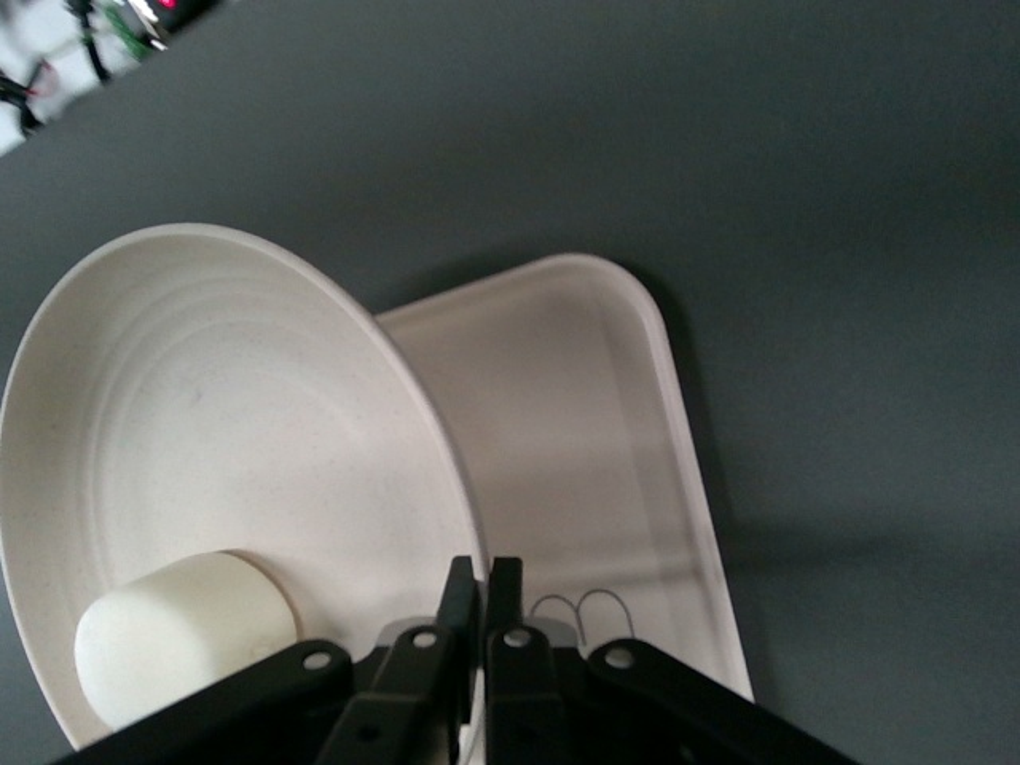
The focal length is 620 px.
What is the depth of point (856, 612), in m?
0.201
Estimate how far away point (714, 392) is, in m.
0.215
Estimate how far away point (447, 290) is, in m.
0.254
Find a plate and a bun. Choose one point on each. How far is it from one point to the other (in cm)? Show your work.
Plate: at (239, 413), depth ≈ 18.3 cm
Bun: at (174, 639), depth ≈ 17.5 cm
Difference across the image ≈ 6.6 cm
Depth difference = 18.3 − 17.5 = 0.8 cm
Straight-line distance = √(difference across the image² + depth difference²) = √(6.6² + 0.8²) = 6.6 cm
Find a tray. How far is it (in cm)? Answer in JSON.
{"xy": [557, 413], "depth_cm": 23.4}
